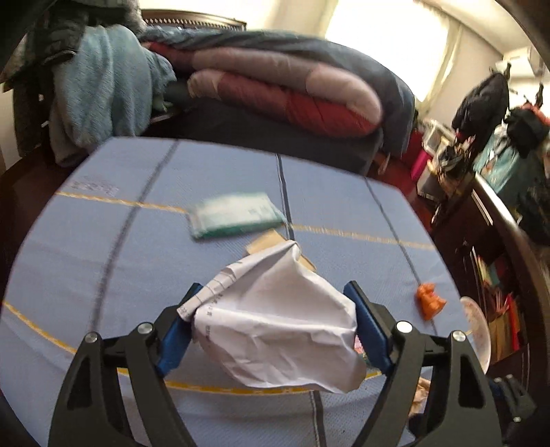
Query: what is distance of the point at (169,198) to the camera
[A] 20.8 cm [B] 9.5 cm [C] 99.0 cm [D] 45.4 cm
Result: A
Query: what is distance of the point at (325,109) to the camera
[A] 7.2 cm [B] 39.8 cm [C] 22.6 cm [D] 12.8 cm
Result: B
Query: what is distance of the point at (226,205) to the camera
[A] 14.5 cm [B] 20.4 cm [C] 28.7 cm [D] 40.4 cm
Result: B
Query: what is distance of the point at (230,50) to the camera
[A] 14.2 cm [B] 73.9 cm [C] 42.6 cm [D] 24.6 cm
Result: C
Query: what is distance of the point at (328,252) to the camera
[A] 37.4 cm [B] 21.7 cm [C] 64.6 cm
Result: B
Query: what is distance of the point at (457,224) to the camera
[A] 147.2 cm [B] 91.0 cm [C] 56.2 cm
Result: B
